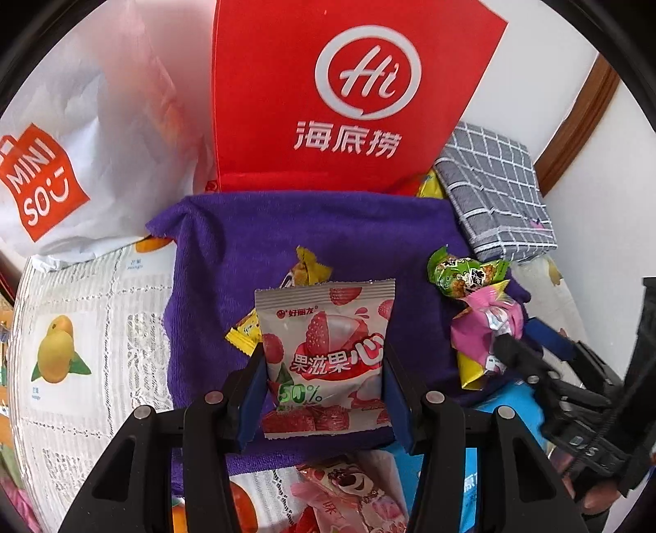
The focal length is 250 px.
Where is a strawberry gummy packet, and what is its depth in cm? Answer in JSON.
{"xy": [322, 333], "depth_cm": 9.9}
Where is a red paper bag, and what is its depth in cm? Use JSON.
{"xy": [335, 95], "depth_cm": 15.1}
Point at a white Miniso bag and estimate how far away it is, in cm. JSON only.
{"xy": [124, 173], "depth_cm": 12.7}
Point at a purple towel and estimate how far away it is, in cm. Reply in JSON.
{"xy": [238, 243], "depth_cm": 21.3}
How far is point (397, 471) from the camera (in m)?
0.104
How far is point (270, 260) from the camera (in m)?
0.215
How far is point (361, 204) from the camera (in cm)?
24.2
